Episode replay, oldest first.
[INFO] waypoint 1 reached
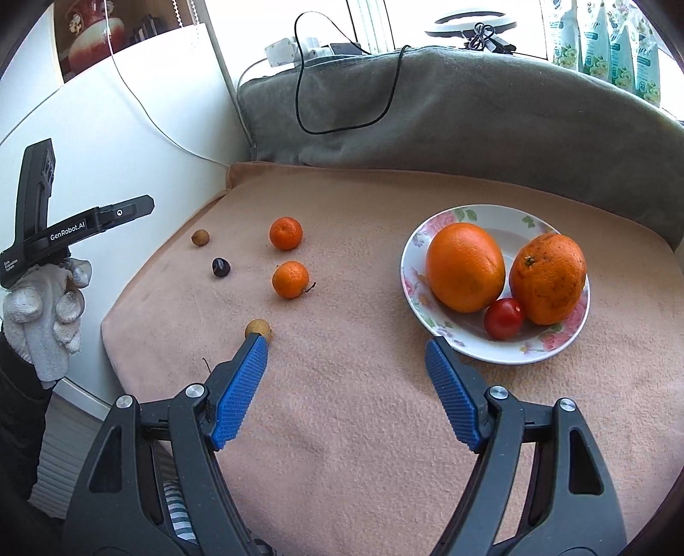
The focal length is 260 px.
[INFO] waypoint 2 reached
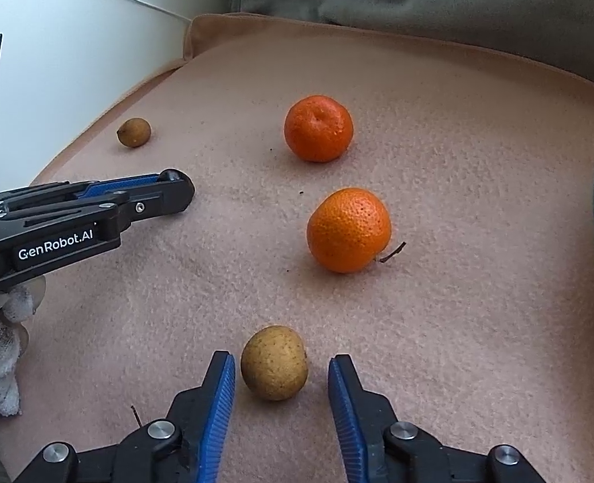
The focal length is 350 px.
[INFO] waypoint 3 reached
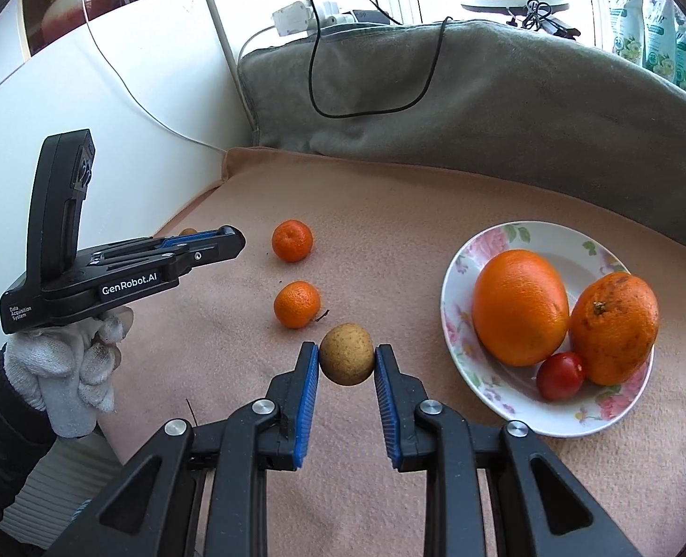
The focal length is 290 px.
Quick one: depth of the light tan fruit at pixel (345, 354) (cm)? 11.3
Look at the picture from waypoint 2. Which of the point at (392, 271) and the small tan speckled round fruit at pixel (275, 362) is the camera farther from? point at (392, 271)
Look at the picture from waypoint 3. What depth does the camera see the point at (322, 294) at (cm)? 25.1
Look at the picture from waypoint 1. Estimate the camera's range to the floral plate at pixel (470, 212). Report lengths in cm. 25.7
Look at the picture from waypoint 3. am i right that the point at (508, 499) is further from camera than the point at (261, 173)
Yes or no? No.
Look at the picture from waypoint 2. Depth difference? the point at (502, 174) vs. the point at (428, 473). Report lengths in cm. 11.4
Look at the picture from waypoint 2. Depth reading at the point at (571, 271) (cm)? 13.0
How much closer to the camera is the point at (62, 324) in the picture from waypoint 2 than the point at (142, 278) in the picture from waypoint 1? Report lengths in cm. 19.1
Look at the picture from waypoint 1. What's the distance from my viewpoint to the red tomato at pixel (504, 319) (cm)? 16.3
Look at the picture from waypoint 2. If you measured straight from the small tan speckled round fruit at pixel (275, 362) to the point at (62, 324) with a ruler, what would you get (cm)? 14.5
